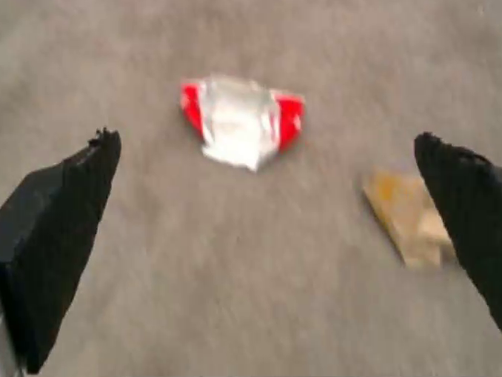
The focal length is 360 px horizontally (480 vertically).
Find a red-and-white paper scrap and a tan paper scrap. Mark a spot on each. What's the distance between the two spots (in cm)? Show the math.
Red-and-white paper scrap: at (243, 119), depth ~ 42.7 cm
Tan paper scrap: at (410, 218), depth ~ 37.5 cm
Gap in the image plane ~ 19.2 cm
Depth gap = 42.7 - 37.5 = 5.2 cm
Distance = sqrt(gap in the image plane**2 + depth gap**2) = sqrt(19.2**2 + 5.2**2) = 19.9 cm
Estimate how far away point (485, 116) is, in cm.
50.9
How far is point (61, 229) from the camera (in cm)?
8.9
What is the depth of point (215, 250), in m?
0.377
